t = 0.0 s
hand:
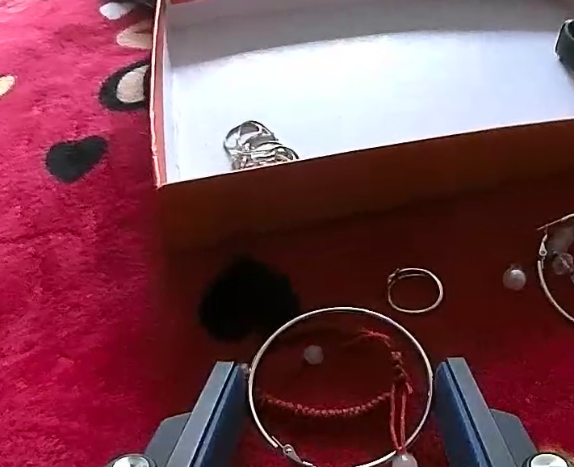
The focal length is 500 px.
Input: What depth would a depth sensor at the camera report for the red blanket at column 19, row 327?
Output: 15.2cm
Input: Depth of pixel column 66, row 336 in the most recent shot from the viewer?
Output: 15.0cm
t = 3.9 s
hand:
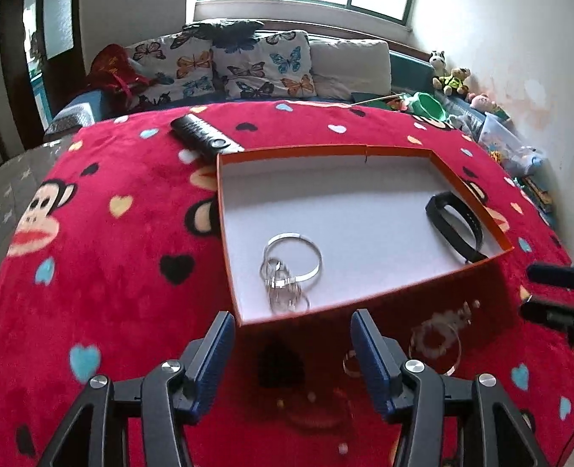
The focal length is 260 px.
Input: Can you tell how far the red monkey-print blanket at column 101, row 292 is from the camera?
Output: 17.9cm
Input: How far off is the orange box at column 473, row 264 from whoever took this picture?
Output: 19.3cm
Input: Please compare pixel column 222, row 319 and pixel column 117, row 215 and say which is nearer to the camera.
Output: Pixel column 222, row 319
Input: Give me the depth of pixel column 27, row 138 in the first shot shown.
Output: 22.7cm
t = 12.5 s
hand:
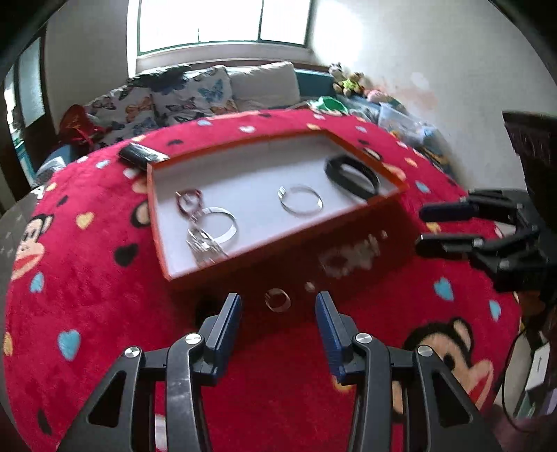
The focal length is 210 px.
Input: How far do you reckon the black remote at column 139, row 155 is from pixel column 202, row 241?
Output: 22.5cm
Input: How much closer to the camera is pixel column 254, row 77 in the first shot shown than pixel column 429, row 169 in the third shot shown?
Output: 14.4cm
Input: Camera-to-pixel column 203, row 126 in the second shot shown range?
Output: 33.8cm
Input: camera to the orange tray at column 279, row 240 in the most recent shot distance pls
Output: 17.8cm
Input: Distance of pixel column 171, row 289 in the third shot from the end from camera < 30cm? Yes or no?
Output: Yes
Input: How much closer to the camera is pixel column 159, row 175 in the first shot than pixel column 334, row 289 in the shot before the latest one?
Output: 4.7cm
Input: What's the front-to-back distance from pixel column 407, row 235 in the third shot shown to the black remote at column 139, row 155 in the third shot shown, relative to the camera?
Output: 4.7cm
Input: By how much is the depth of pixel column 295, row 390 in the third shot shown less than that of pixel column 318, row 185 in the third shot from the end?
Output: 4.0cm
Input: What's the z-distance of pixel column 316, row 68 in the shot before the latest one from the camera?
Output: 143.4cm
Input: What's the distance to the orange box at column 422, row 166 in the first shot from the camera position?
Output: 16.5cm
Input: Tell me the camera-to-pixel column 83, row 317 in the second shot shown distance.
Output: 16.0cm
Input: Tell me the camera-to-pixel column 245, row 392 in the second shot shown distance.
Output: 14.6cm
